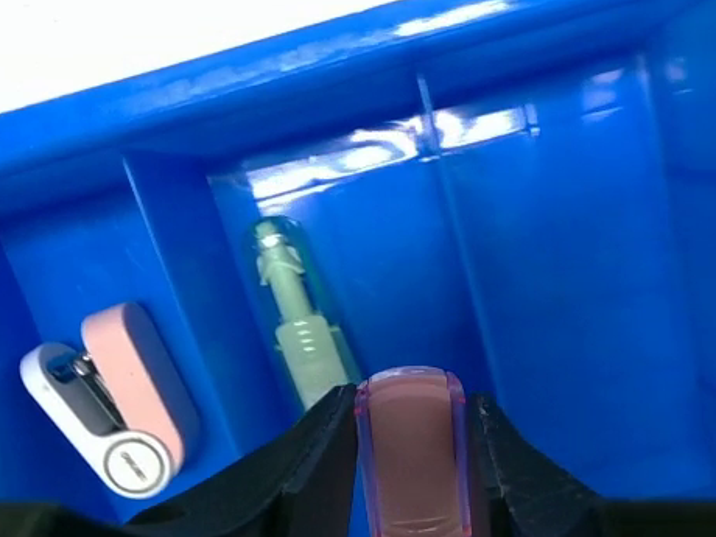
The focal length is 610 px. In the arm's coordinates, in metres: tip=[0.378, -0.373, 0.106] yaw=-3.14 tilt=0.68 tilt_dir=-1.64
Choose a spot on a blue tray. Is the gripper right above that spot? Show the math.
Blue tray: pixel (556, 171)
Spot straight below the gripper: (412, 403)
Gap right in the image ≈ 0.054 m
Gap up in the image ≈ 0.060 m
Image right, in the arm's axes = (cos(yaw), sin(yaw)) = (cos(-3.14), sin(-3.14)) = (-1.000, -0.002)
Image up, in the arm's axes = (-sin(yaw), cos(yaw)) = (0.002, -1.000)
Move = gap right * image right + gap up * image up = 0.054 * (-1.000, -0.002) + 0.060 * (0.002, -1.000) = (-0.054, -0.060) m
New position = tip + move = (0.378, -0.373) + (-0.054, -0.060) = (0.324, -0.433) m
Length of the move = sqrt((-0.054)^2 + (-0.060)^2) = 0.081 m
Lined up (within 0.02 m)? 0.081 >= 0.02, so no
